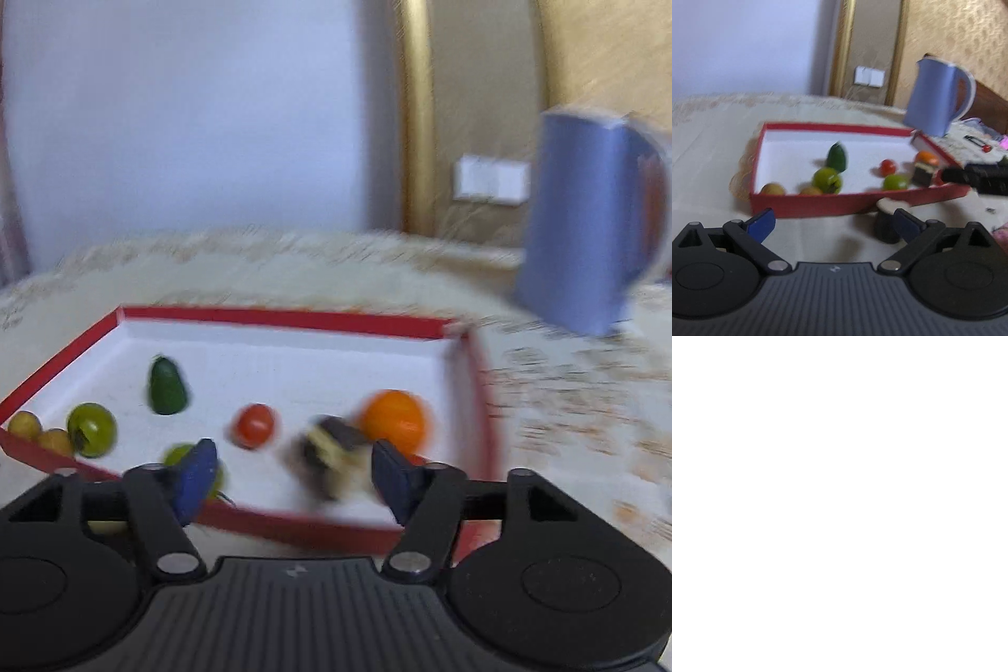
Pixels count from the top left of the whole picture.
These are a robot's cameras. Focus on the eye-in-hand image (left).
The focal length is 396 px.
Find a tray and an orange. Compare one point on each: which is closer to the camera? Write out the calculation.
Tray: pixel (300, 529), depth ≈ 15.7 cm
Orange: pixel (393, 421), depth ≈ 20.3 cm
Depths: 15.7 < 20.3
Answer: tray
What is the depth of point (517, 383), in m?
0.272
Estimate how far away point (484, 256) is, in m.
0.545
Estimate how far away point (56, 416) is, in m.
0.264
